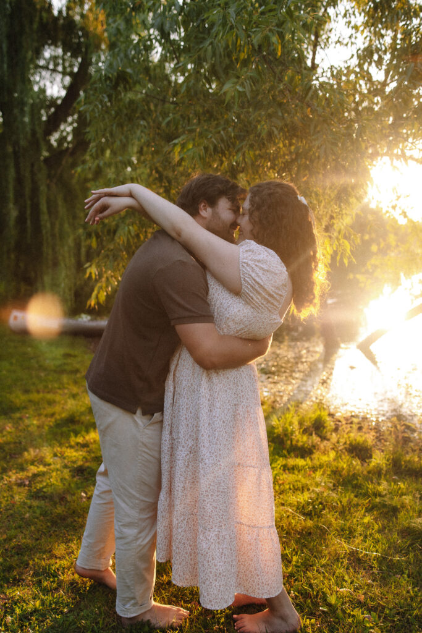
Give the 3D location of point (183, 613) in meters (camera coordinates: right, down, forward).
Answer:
(-0.13, 1.41, 2.18)

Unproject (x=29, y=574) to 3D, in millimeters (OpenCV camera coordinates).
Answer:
(-1020, 1449, 2580)

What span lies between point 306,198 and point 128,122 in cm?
190

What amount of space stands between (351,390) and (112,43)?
5478 millimetres

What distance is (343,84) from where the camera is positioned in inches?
143

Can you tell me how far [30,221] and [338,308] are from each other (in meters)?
10.1

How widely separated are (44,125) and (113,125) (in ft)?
17.0

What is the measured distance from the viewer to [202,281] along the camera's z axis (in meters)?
1.78

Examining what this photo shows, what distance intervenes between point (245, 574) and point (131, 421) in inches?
32.2

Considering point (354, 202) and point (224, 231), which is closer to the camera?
point (224, 231)

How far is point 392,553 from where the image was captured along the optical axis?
2680mm

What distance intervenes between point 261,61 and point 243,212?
170 centimetres

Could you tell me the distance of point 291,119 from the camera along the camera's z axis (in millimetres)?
3338

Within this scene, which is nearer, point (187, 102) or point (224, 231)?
point (224, 231)

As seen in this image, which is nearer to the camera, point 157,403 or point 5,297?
point 157,403

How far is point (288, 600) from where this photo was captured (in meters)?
2.10

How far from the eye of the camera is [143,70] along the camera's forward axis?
14.2 ft

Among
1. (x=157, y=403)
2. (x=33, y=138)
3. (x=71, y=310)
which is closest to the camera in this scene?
(x=157, y=403)

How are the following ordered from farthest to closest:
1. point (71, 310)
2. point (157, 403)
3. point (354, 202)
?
1. point (71, 310)
2. point (354, 202)
3. point (157, 403)

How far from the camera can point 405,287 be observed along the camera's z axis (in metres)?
8.23

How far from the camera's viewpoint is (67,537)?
2.93 m

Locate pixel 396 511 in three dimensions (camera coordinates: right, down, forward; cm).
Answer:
(127, 133, 314)

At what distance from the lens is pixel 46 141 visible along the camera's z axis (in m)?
8.78
